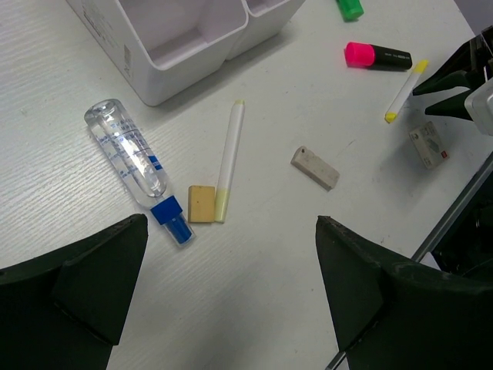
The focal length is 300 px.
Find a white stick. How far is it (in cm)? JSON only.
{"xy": [223, 190], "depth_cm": 28.4}
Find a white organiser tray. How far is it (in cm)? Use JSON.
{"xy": [165, 44], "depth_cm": 28.6}
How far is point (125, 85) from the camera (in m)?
0.27
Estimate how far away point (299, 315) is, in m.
0.30
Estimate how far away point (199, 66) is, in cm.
25.7
